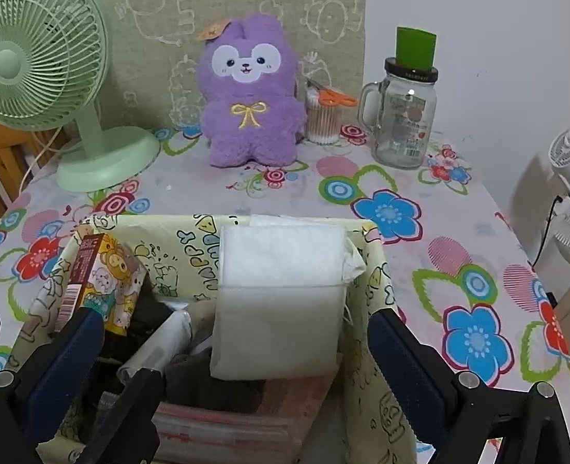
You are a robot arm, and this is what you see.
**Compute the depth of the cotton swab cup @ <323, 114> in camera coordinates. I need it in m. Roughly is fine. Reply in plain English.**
The cotton swab cup @ <323, 114> lies at roughly 0.43 m from the camera.

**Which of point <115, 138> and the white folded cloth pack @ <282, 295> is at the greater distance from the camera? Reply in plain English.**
Between point <115, 138> and the white folded cloth pack @ <282, 295>, the object deeper in the scene is point <115, 138>.

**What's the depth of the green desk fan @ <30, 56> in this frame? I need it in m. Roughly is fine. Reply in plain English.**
The green desk fan @ <30, 56> lies at roughly 0.20 m from the camera.

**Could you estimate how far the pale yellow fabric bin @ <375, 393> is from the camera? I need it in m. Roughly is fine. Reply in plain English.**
The z-distance from the camera to the pale yellow fabric bin @ <375, 393> is 0.14 m.

